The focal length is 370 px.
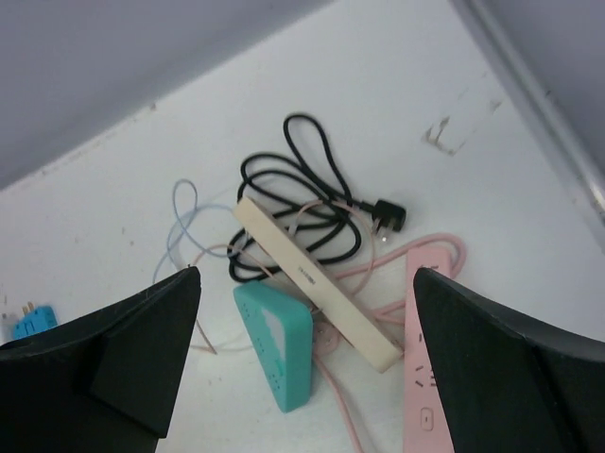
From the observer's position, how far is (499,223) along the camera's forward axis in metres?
0.40

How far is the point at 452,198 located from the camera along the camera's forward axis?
0.42 m

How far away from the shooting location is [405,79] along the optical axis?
46.5cm

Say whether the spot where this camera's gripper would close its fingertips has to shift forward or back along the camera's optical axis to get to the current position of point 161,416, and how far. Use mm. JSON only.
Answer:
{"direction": "back", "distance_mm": 39}

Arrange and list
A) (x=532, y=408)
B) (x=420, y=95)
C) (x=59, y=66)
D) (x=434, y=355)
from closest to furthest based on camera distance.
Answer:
(x=532, y=408)
(x=434, y=355)
(x=420, y=95)
(x=59, y=66)

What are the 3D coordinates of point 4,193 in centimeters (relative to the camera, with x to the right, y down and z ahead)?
(-53.6, -6.8, 64.4)

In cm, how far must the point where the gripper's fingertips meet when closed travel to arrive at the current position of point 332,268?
29.6

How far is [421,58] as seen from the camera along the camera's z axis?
18.29 inches

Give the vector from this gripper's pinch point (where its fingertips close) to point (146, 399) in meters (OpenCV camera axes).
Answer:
(-0.043, 0.027, -0.050)

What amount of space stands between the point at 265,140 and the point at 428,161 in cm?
21.7

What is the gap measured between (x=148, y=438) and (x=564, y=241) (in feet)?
1.36

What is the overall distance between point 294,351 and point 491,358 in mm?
284

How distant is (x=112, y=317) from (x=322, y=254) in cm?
36.5

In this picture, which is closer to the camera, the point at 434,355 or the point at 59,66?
the point at 434,355

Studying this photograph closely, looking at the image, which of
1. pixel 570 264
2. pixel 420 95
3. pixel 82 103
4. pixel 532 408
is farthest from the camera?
pixel 82 103

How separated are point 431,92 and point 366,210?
17.2 cm

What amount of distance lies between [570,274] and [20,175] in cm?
82.9

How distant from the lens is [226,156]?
521 millimetres

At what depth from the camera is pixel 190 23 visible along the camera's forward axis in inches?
20.14

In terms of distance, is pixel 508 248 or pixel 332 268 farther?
pixel 332 268

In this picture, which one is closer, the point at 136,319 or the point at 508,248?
the point at 136,319

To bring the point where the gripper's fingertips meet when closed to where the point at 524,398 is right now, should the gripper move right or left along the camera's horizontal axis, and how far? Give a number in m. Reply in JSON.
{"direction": "right", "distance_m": 0.045}

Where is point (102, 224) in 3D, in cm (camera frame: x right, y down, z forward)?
(-31.7, -1.3, 56.3)

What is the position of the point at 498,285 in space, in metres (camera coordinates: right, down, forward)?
(0.197, 0.056, 0.387)

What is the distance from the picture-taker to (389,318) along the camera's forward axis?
404 mm

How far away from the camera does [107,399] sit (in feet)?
0.26

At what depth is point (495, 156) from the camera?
0.41 m
